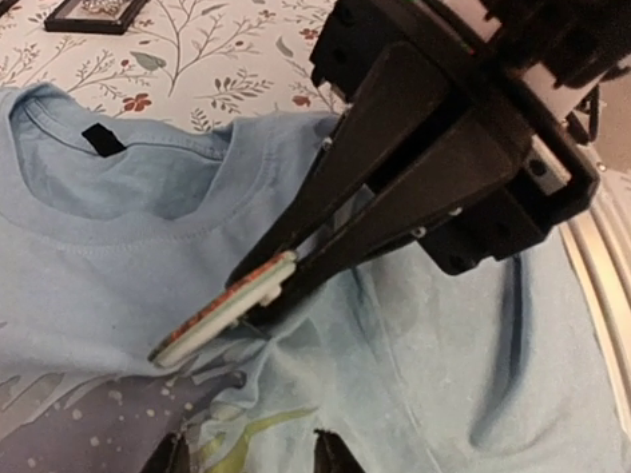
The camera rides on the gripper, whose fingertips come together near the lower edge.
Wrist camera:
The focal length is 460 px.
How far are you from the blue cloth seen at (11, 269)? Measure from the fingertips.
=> about 14.5 cm
